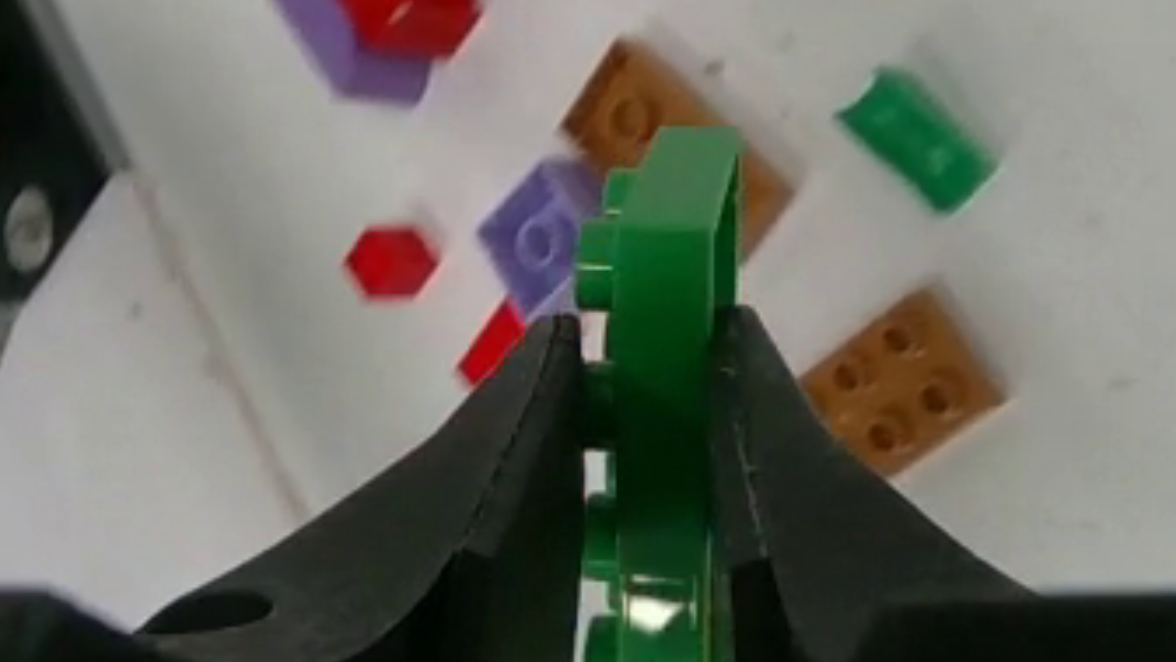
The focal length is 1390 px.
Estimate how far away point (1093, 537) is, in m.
0.297
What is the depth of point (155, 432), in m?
0.485
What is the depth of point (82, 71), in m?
0.526
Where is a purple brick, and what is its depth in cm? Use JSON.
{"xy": [533, 225], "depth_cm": 36.5}
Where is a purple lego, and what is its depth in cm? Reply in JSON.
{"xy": [362, 75], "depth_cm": 39.9}
